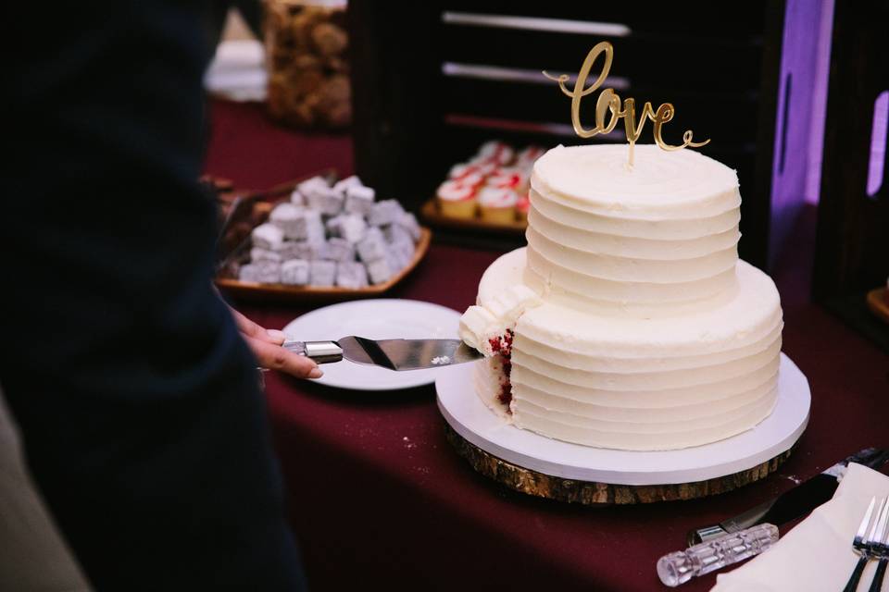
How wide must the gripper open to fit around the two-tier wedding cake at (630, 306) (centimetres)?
About 25.2 centimetres.
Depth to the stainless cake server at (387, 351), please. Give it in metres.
About 1.206 metres.
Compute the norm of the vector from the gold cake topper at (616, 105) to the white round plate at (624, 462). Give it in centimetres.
About 29.5 centimetres.
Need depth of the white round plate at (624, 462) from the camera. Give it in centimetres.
About 111.1 centimetres.
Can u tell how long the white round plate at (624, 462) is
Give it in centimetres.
About 28.0 centimetres.
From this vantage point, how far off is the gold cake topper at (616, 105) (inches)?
About 46.1 inches.
